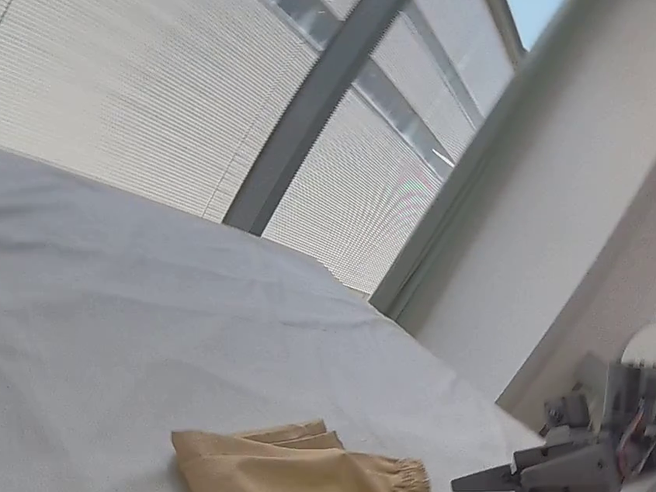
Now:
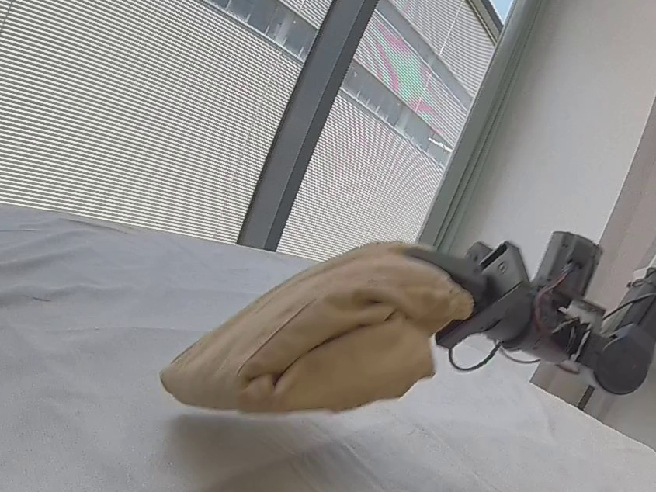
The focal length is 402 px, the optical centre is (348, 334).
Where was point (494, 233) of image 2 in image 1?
[481, 253]
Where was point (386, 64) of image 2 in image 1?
[403, 69]
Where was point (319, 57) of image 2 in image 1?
[337, 51]
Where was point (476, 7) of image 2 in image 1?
[502, 28]
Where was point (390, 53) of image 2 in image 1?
[409, 58]
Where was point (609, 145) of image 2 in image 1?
[608, 186]
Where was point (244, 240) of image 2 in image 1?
[231, 219]
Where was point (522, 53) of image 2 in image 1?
[540, 81]
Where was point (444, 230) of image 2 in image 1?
[432, 242]
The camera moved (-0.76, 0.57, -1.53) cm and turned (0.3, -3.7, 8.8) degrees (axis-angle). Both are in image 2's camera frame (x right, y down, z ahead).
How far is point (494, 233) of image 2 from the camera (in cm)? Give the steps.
Match in image 1: (481, 253)
Lens distortion: too large to triangulate
Estimated depth ≈ 205.5 cm
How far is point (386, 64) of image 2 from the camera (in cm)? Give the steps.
Match in image 1: (403, 69)
Lens distortion: too large to triangulate
Estimated depth ≈ 152.6 cm
